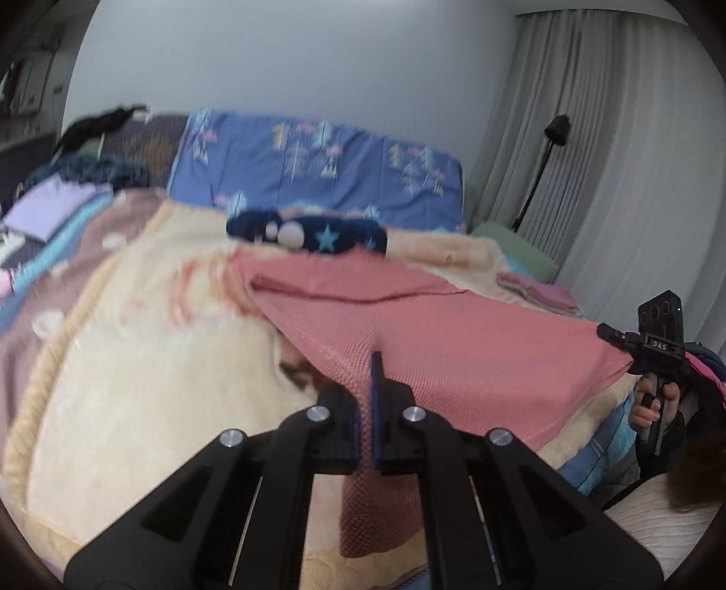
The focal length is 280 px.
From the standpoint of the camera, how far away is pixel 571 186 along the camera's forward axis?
1081mm

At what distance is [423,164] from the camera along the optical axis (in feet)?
4.599

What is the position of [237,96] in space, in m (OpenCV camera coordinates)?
(-0.624, -0.952, 1.046)

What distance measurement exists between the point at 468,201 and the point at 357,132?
0.824 meters

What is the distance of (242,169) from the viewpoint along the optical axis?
1.055m

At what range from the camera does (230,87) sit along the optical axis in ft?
3.305

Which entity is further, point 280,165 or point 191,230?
point 280,165

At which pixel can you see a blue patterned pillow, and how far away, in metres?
[317,167], 1.185 metres

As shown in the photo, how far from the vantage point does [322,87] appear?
1.179m

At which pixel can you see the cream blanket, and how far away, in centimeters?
(135, 363), 23.8 centimeters

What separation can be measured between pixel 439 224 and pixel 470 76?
1.128 m

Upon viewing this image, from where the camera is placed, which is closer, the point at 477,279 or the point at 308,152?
the point at 477,279

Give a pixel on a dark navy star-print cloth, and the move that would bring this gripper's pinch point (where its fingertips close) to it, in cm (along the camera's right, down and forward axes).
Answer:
(313, 233), offset (-10.8, -15.2, 46.6)

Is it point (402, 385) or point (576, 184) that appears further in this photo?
point (576, 184)

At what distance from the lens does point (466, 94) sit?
56.61 inches

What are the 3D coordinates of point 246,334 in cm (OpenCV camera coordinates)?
(-15.0, 6.0, 33.4)

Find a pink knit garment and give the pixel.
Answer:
(435, 327)

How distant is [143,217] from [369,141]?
3.574ft

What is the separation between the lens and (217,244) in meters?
0.554

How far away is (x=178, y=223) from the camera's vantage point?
0.621 metres

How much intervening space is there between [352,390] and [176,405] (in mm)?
235
